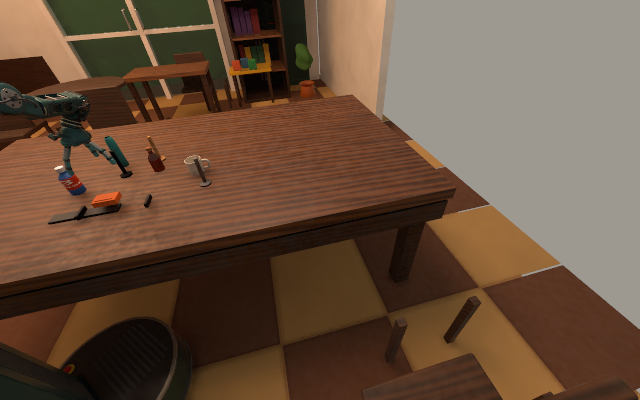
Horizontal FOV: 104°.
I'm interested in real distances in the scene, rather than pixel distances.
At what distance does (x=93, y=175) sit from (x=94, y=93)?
1570mm

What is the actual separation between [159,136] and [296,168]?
3.377 feet

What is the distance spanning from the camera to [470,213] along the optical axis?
2.048 meters

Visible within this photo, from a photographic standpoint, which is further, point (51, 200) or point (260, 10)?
point (260, 10)

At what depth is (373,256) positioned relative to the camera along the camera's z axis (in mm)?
1773

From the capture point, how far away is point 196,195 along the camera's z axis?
1138 millimetres

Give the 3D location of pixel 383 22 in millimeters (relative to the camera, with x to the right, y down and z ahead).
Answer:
(621, -1736, 2465)

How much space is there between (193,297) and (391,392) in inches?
51.28

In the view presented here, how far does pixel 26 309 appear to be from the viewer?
91.9 cm

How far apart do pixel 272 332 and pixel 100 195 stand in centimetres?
107.2

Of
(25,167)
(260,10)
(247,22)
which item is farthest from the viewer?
(260,10)

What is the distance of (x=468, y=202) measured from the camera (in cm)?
214.9

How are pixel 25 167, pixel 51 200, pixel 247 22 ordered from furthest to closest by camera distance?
pixel 247 22 → pixel 25 167 → pixel 51 200

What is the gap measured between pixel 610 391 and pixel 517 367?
1.011m

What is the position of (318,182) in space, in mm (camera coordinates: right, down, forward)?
(-7, -81, 1168)

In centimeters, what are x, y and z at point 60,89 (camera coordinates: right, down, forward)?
(-273.4, -116.4, 265.5)

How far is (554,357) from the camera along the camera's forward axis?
125.5 cm

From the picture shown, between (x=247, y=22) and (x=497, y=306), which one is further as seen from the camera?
(x=247, y=22)

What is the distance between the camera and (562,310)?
1427mm

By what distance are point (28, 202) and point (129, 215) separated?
557mm

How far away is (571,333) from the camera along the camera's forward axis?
1335mm

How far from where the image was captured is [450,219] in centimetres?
200.8

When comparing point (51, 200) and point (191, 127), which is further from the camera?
point (191, 127)
